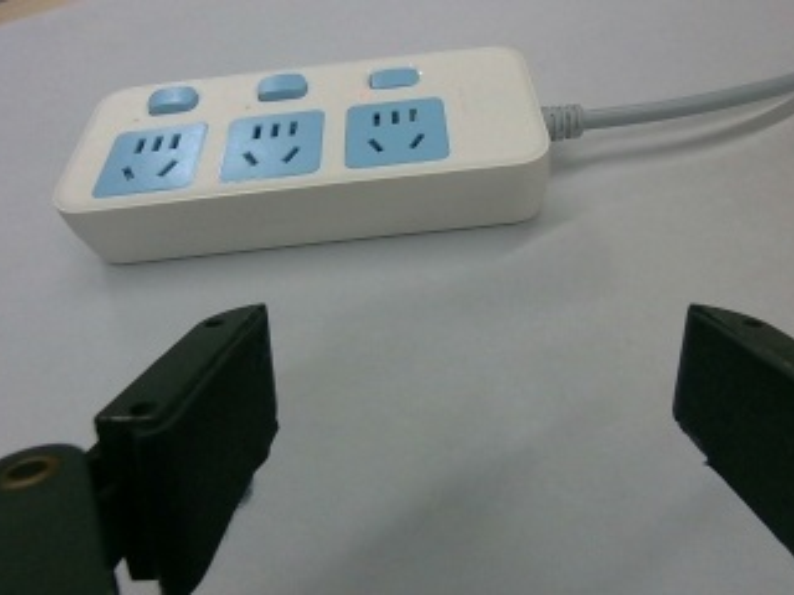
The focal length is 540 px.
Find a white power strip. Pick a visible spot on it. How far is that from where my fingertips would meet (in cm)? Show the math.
Where the fingertips would meet: pixel (480, 333), depth: about 11.4 cm
White power strip: pixel (378, 147), depth: about 18.0 cm
Ahead = object depth - fingertip depth = 18.0 - 11.4 = 6.6 cm
Right of the fingertips: about -2.8 cm
Down from the fingertips: about -5.8 cm
Straight-line distance = sqrt(ahead^2 + right^2 + down^2) = sqrt(6.6^2 + (-2.8)^2 + (-5.8)^2) = 9.2 cm
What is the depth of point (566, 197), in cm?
20.2
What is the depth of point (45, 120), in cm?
25.6
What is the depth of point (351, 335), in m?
0.17
